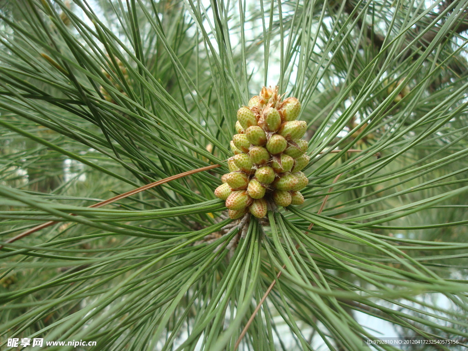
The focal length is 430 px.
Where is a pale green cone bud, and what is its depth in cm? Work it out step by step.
Location: (293, 130)
Endpoints: (278, 132), (306, 127)
Size in pixels = √((306 - 278)² + (132 - 127)²) = 28 px
Physical size ≈ 1.2 cm
Depth = focal length × physical size / size in pixels = 430 × 1.2 / 28 = 18.4 cm
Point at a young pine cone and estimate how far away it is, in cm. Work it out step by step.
Location: (266, 156)
Endpoints: (252, 214), (277, 86)
Size in pixels = √((277 - 252)² + (214 - 86)²) = 130 px
Physical size ≈ 5.4 cm
Depth = focal length × physical size / size in pixels = 430 × 5.4 / 130 = 17.9 cm
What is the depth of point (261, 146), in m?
0.175
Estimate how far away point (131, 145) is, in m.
0.179
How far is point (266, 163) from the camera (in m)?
0.177
